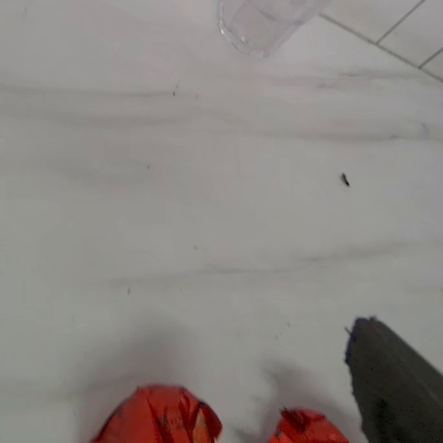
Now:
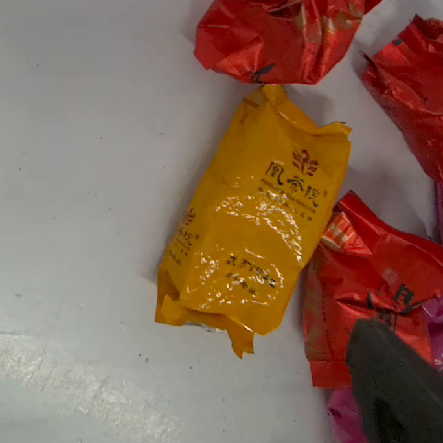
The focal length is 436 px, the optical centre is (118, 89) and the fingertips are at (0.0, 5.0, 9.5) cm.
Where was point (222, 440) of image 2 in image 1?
out of view
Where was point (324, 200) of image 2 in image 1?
out of view
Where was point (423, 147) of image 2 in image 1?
out of view
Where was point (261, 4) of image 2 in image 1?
out of view
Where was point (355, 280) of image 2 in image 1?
out of view
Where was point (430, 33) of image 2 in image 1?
[299, 425]
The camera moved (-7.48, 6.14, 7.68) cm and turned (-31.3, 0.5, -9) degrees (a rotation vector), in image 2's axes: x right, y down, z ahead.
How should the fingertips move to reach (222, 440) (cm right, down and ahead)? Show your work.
Same point in image 1: out of view, so can't triangulate
Depth ~ 22.1 cm
Right of the camera ~ 5.3 cm
Down from the camera ~ 16.7 cm
From the fingertips = (right, down, depth) - fingertips = (5.3, 16.7, 22.1) - (0.0, 5.0, 9.5) = (5.3, 11.7, 12.6) cm
Would closing now pinch that exact spot? no
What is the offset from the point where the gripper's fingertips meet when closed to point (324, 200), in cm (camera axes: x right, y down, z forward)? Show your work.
Same point in image 1: out of view, so can't triangulate
Depth ~ 19.2 cm
Right of the camera ~ 9.1 cm
Down from the camera ~ 4.6 cm
From the fingertips = (right, down, depth) - fingertips = (9.1, 4.6, 19.2) - (0.0, 5.0, 9.5) = (9.1, -0.4, 9.7) cm
Would closing now pinch that exact spot? no
